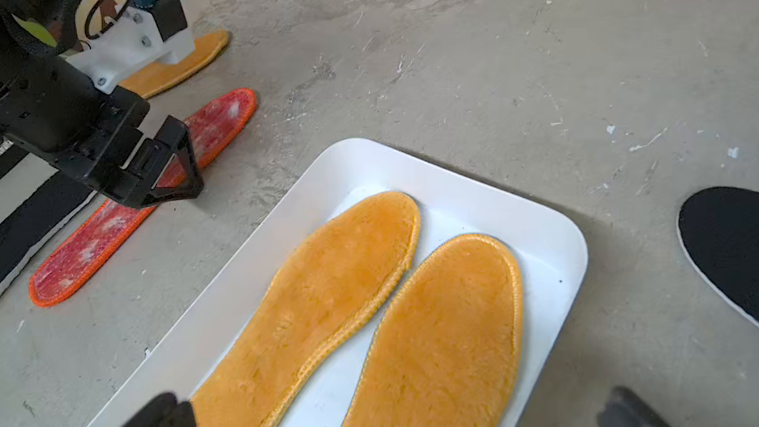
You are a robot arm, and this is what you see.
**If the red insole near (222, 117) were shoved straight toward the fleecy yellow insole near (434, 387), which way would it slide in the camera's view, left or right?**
Right

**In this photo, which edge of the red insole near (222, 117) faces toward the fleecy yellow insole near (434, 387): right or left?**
Right

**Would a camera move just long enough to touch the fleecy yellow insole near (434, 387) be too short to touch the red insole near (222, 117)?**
Yes

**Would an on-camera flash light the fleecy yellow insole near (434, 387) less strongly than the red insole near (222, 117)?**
No

